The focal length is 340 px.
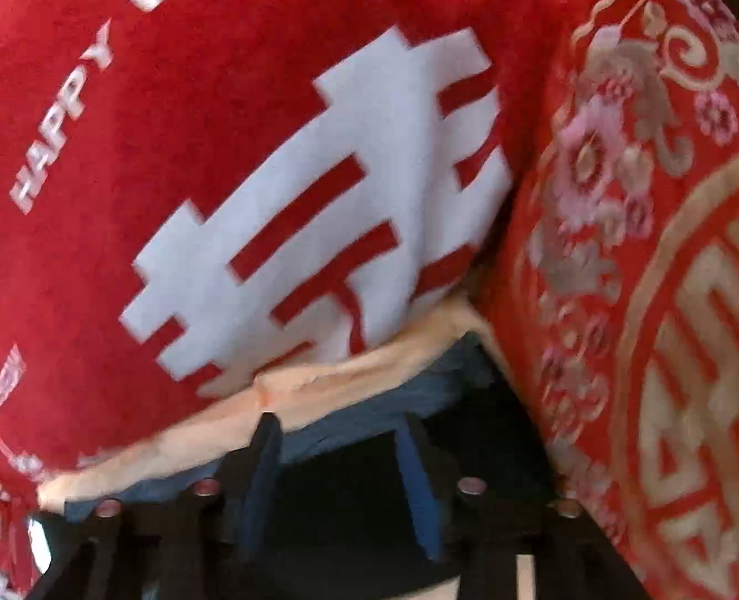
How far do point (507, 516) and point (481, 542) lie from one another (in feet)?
0.037

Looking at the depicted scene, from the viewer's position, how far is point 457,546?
56mm

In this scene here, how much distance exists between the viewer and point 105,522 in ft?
0.160

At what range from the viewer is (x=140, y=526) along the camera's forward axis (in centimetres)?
5.2

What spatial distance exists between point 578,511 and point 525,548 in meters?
0.018

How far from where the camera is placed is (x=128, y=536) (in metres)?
0.048

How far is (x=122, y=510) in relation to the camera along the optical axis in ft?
0.182

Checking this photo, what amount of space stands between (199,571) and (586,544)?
8.1cm

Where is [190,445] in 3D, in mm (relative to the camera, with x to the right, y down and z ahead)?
(-225, 182, 357)

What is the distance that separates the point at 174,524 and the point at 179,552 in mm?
11

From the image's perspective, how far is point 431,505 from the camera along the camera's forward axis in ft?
0.232

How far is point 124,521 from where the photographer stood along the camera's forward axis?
0.052 m

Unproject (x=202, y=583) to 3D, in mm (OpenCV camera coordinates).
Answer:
(-29, 51, 40)

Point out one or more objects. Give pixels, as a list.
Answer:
- large white character (324, 208)
- pants (346, 496)
- waistband (435, 391)

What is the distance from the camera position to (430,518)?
0.069 meters
